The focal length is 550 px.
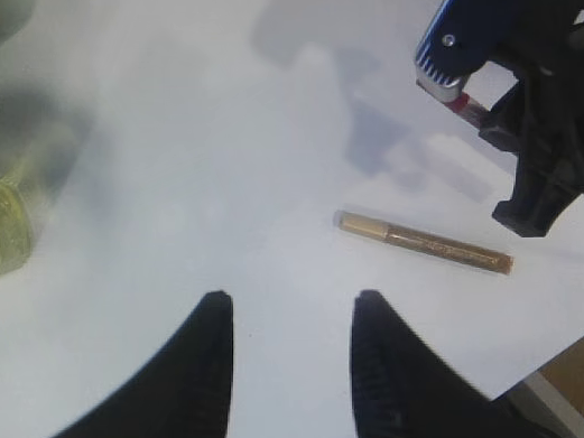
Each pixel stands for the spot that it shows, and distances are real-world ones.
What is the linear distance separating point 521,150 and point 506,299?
0.600 ft

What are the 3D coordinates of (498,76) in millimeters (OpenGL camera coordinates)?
(150, 104, -401)

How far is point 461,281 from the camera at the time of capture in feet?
1.329

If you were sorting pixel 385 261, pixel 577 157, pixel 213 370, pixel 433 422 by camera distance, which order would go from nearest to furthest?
pixel 433 422 < pixel 213 370 < pixel 577 157 < pixel 385 261

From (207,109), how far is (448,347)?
0.790 ft

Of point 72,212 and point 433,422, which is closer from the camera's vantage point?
point 433,422

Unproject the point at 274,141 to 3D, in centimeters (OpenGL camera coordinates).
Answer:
(-1.2, 5.4, -38.0)

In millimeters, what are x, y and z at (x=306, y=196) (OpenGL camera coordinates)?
(10, 16, -385)

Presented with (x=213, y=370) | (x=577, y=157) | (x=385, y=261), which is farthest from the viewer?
(x=385, y=261)

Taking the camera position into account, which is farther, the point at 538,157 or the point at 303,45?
the point at 303,45

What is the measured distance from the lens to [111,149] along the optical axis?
36.4cm

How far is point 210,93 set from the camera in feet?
1.219

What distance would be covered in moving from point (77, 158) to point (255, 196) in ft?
0.392

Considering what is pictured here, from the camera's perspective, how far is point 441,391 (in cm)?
8.2

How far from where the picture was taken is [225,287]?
1.246 ft

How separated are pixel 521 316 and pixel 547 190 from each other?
0.587 ft

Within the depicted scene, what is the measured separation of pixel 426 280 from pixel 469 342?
0.180ft

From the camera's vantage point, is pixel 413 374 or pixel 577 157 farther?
pixel 577 157

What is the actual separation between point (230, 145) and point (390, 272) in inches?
5.71

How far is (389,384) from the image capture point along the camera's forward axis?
0.286 feet

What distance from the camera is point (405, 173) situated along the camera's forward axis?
0.395 m

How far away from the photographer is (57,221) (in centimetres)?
36.1

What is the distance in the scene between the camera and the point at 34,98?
0.355 metres
